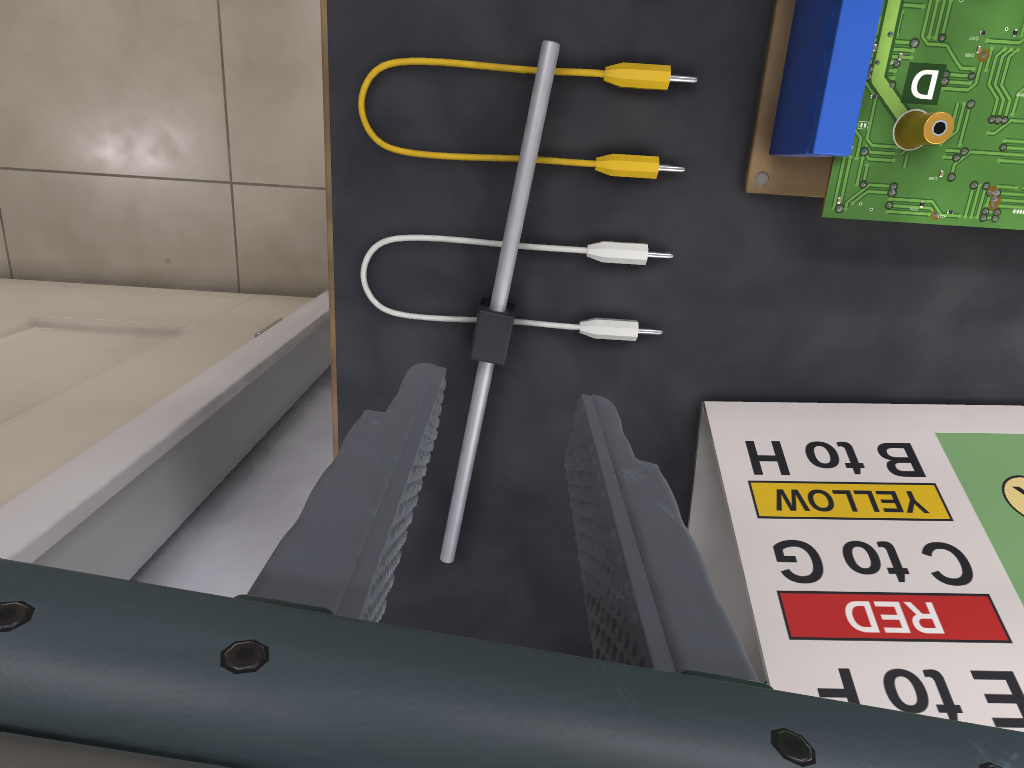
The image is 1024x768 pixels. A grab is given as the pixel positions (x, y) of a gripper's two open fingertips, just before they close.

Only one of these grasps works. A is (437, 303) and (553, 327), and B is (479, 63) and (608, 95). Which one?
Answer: A

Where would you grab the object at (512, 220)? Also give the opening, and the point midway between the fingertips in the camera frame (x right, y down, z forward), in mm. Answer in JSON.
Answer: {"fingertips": [[455, 320], [531, 332]], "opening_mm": 40, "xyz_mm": [-10, -30, 345]}

